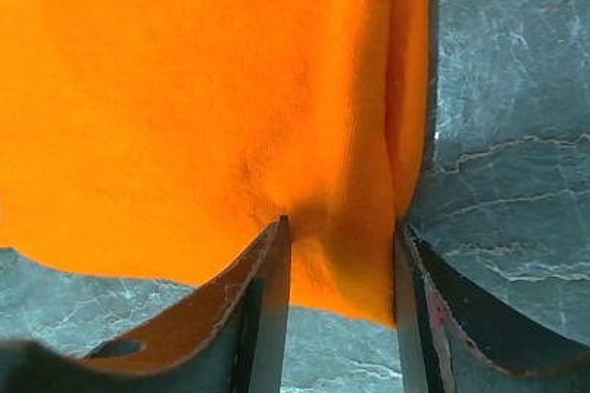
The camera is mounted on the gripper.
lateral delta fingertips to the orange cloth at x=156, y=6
Relative to the jaws, the side-to-side position of the orange cloth at x=156, y=6 is 4.8cm to the left.
